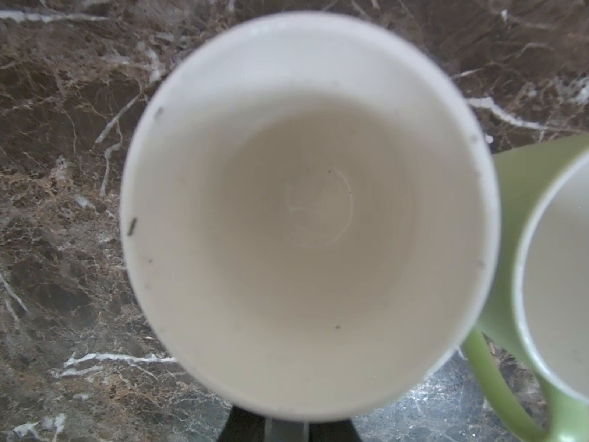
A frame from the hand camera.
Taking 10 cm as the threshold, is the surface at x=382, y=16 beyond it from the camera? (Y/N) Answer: Y
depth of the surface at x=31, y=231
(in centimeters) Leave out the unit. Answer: 17.5
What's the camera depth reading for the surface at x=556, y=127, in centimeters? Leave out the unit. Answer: 17.3
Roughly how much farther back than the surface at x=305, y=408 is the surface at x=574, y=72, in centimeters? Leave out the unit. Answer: 10.7
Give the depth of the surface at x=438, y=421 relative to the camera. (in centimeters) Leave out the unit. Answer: 19.5
